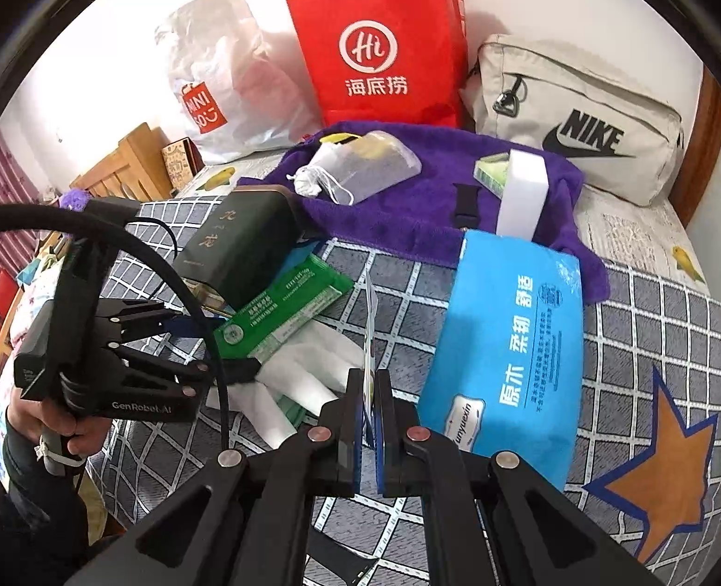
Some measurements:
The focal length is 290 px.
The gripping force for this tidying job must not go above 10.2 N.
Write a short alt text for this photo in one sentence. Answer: Black grippers reach over a patterned bedspread scattered with packets, bags and a purple cloth.
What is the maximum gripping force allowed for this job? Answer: 10.2 N
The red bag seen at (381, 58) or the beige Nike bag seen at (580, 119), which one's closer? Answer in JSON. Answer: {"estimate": "beige Nike bag"}
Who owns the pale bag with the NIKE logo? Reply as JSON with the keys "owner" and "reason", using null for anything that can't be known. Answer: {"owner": null, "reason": "The photo does not show who the bag belongs to."}
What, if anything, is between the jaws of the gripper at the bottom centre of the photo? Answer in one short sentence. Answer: A thin, pale, upright item seen nearly edge-on is between the jaws.
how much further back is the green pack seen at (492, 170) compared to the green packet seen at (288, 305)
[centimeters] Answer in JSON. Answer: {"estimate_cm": 4.4}
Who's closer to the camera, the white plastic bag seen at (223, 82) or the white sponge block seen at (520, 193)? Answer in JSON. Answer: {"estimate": "white sponge block"}
